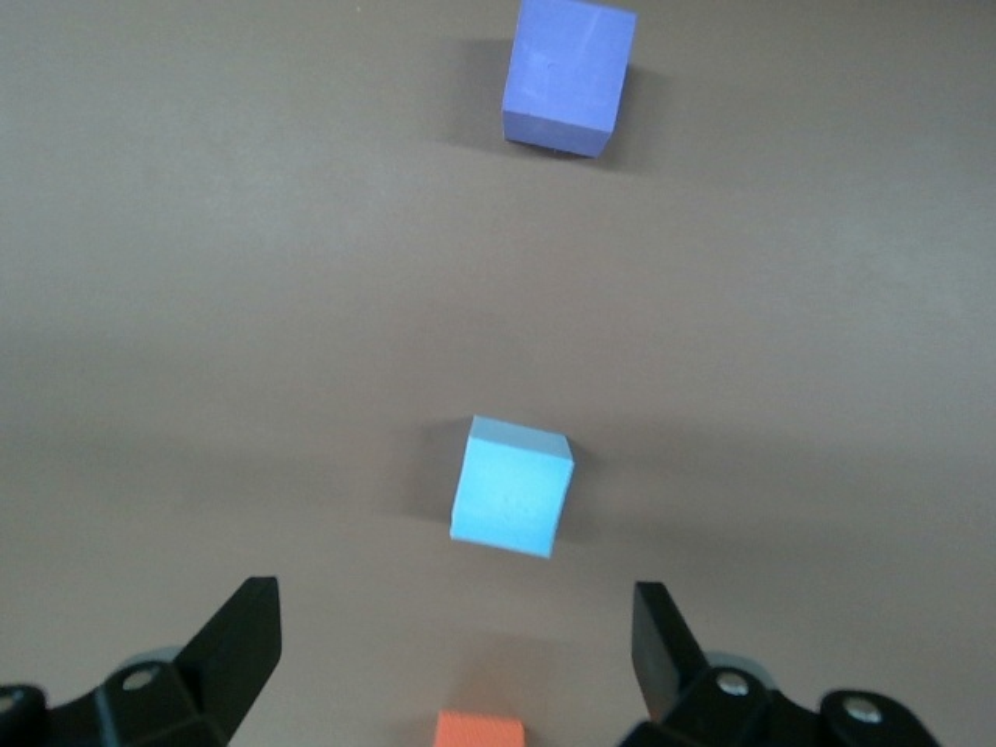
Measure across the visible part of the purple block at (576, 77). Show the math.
Actual size ≈ 6.0 cm
Edge pixels: (510, 64), (623, 86)
Size in pixels = √((623 − 510)² + (86 − 64)²) = 115 px
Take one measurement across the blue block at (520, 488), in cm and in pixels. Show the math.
Actual size ≈ 6.1 cm
Edge pixels: (460, 476), (565, 498)
Size in pixels = √((565 − 460)² + (498 − 476)²) = 107 px
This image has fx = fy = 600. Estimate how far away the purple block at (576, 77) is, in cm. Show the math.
Distance from the camera = focal length × actual size ÷ size in pixels = 600 × 6.0 ÷ 115 = 31.3 cm
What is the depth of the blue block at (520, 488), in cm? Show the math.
Distance from the camera = focal length × actual size ÷ size in pixels = 600 × 6.1 ÷ 107 = 34.2 cm
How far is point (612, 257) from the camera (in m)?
0.384
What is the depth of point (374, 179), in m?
0.378
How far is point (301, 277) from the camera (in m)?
0.387
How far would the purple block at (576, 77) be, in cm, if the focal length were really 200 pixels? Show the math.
Distance from the camera = focal length × actual size ÷ size in pixels = 200 × 6.0 ÷ 115 = 10.4 cm
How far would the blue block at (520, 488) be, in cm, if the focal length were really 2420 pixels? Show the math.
Distance from the camera = focal length × actual size ÷ size in pixels = 2420 × 6.1 ÷ 107 = 138.0 cm
